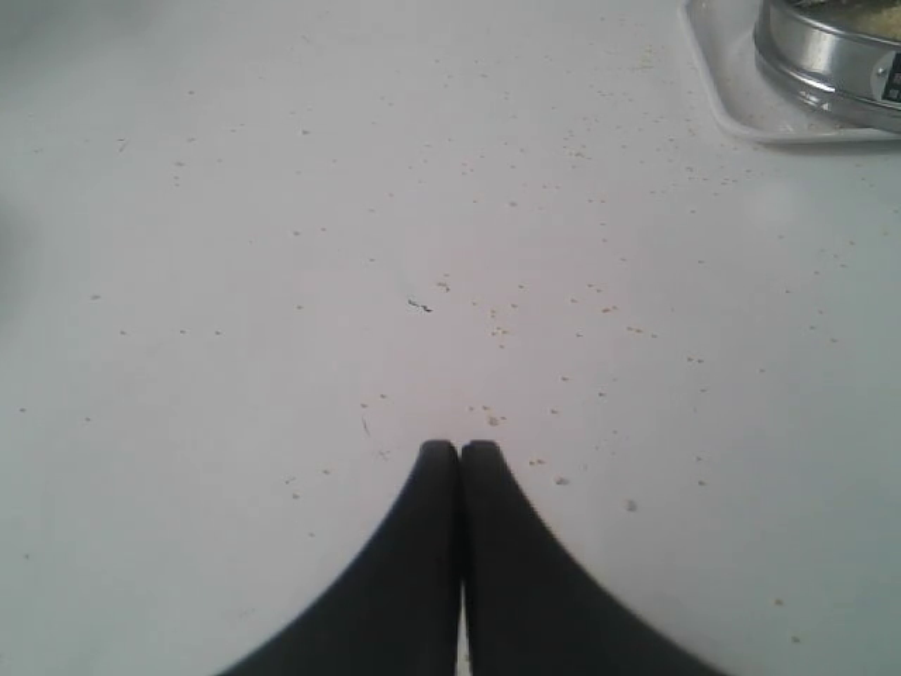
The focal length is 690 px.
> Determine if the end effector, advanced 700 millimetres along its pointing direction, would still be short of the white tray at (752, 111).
No.
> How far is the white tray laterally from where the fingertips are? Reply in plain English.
177 millimetres to the right, roughly.
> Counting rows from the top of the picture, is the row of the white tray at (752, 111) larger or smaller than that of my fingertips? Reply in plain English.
The row number is smaller for the white tray at (752, 111).
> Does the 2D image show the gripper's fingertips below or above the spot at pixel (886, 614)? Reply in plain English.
In the 2D image, the gripper's fingertips are above the spot at pixel (886, 614).
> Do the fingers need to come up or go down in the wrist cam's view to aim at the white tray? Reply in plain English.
Looks like up.
